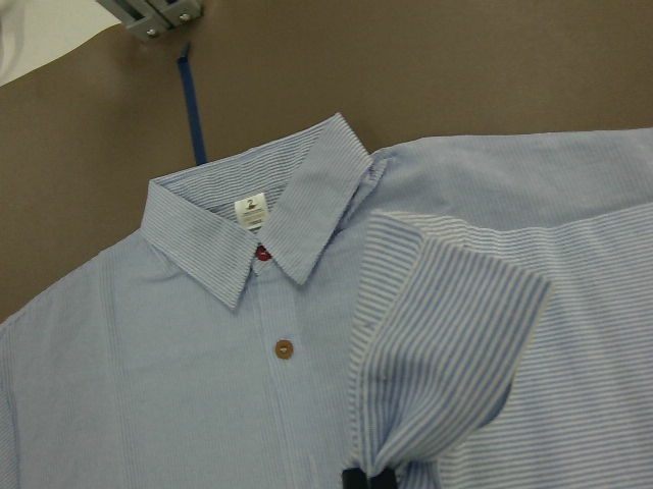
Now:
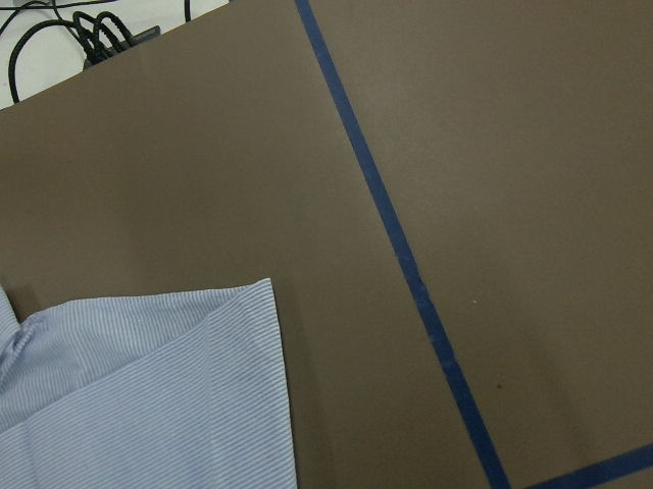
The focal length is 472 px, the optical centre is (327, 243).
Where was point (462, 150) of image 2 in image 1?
out of view
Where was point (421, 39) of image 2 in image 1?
out of view
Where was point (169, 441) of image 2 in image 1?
out of view
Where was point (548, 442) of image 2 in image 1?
out of view
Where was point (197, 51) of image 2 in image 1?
out of view
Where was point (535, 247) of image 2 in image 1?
out of view
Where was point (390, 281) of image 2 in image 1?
out of view
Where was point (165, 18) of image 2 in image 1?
out of view
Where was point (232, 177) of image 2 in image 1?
out of view
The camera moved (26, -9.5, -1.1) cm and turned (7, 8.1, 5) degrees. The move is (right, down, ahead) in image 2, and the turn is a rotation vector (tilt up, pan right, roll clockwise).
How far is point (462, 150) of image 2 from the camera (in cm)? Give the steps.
Match in image 1: out of view, so can't triangulate
Depth by eye ≈ 31.1 cm
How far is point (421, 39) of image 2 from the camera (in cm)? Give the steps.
Match in image 1: out of view, so can't triangulate
Depth by eye ≈ 34.1 cm
